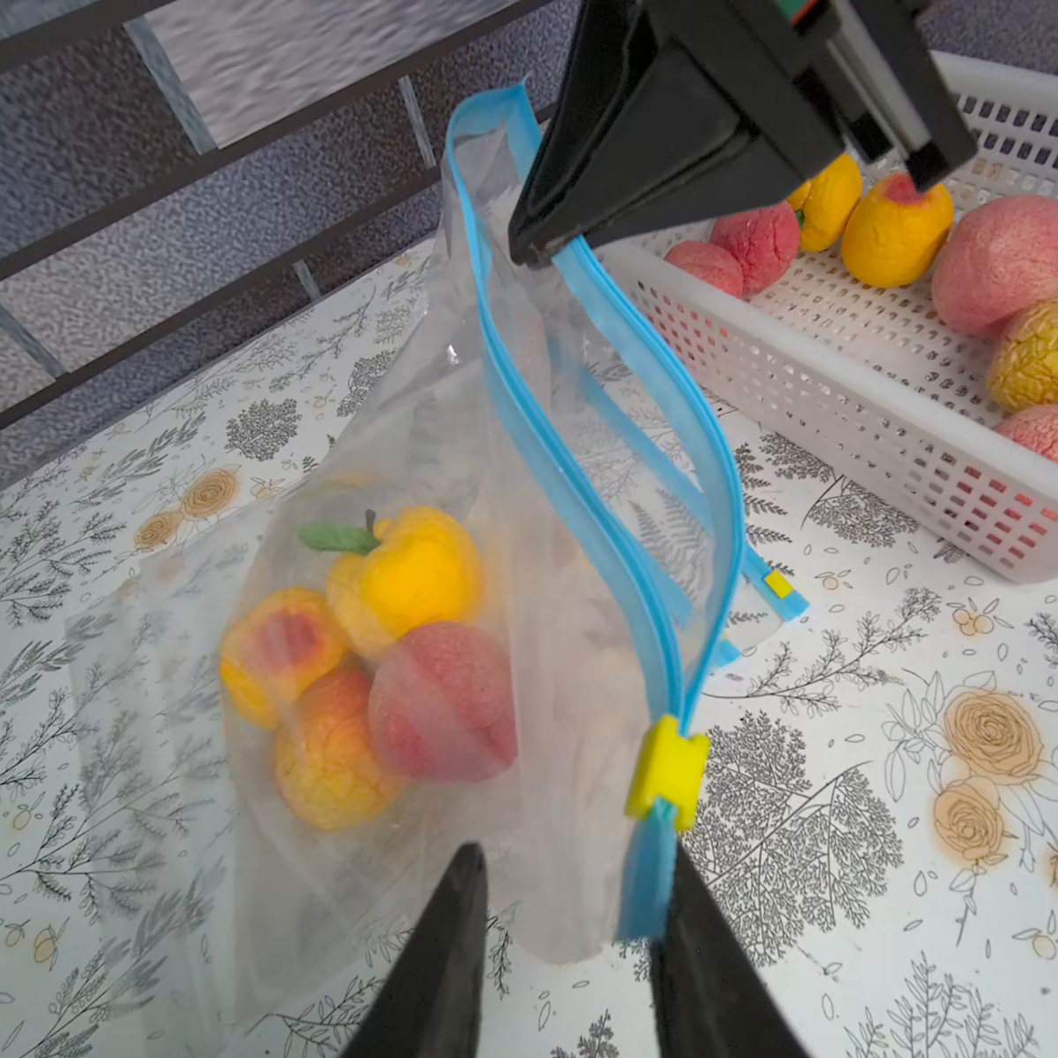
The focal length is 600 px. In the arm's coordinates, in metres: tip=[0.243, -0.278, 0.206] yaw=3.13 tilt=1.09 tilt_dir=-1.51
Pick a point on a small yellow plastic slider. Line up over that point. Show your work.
Small yellow plastic slider: pixel (654, 768)
Going straight down, the gripper lands at: (626, 937)
Offset right in the image ≈ 0.016 m
Offset up in the image ≈ 0.009 m
Image right, in the arm's axes = (cos(yaw), sin(yaw)) = (cos(3.13), sin(3.13)) = (-1.000, 0.012)
Image up, in the arm's axes = (-sin(yaw), cos(yaw)) = (-0.012, -1.000)
Move = offset right × image right + offset up × image up = 0.016 × (-1.000, 0.012) + 0.009 × (-0.012, -1.000) = (-0.016, -0.009) m
Goal = tip + move = (0.243, -0.278) + (-0.016, -0.009) = (0.227, -0.287) m
Length of the move = √((-0.016)² + (-0.009)²) = 0.018 m
Lined up to begin with (within 0.02 m)? 0.018 < 0.02, so yes
